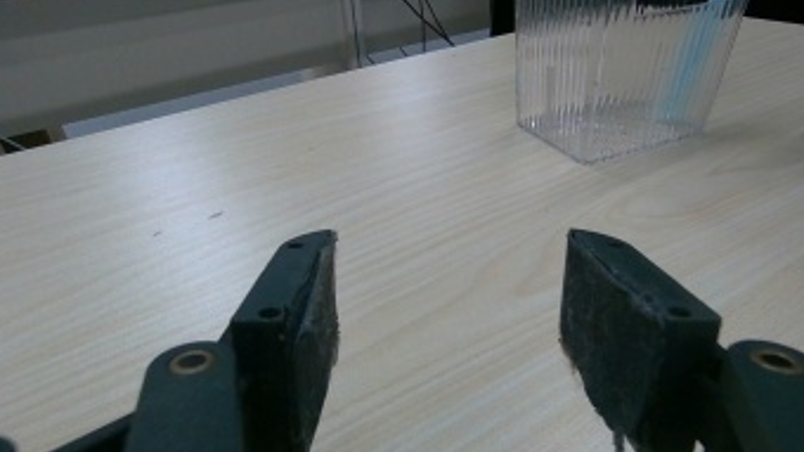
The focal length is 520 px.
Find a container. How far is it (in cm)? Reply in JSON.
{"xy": [606, 79], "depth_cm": 28.0}
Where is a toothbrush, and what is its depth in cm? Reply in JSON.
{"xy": [698, 43], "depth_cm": 28.9}
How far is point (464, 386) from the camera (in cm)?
18.2
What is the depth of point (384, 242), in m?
0.259
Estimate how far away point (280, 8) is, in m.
1.428
